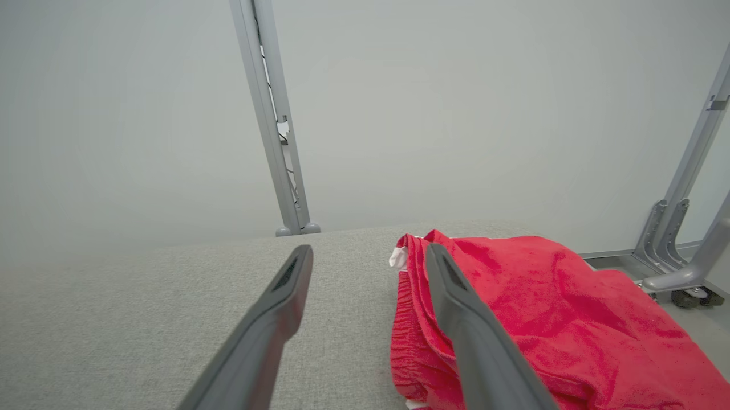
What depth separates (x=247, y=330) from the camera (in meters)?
0.074

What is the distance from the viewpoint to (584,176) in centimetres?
70.8

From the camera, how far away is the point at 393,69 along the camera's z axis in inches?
22.79

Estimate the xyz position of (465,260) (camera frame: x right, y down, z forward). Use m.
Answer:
(0.080, 0.025, 0.221)

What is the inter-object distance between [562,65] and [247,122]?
0.692 metres

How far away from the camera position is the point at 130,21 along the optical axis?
19.90 inches

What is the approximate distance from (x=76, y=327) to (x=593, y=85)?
3.175 feet

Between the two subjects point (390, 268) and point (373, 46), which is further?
point (373, 46)

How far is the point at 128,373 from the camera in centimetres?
21.9

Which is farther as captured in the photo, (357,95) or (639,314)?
(357,95)

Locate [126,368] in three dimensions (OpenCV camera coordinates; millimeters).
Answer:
(-193, 114, 223)

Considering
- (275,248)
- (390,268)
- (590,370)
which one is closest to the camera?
(590,370)

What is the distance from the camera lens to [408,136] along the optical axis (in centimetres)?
64.3

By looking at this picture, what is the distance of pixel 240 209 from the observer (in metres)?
0.694

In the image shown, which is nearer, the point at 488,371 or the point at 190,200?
the point at 488,371

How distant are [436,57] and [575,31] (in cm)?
29.8

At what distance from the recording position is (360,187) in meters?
0.694

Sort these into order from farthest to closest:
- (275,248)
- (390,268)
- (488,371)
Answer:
1. (275,248)
2. (390,268)
3. (488,371)

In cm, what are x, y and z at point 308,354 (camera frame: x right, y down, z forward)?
(-4.4, 10.2, 22.6)

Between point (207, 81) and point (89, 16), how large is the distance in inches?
9.10

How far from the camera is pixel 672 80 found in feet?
1.984

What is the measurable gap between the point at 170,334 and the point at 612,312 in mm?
358

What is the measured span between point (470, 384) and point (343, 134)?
2.050ft
